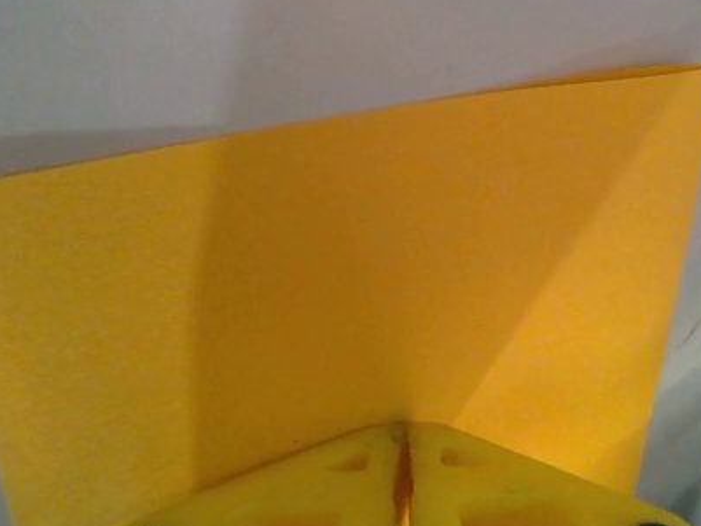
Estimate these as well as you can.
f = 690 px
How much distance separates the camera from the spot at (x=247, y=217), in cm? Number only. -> 6.9
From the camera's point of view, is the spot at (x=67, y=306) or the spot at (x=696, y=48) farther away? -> spot at (x=696, y=48)
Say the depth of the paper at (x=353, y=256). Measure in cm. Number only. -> 7.8
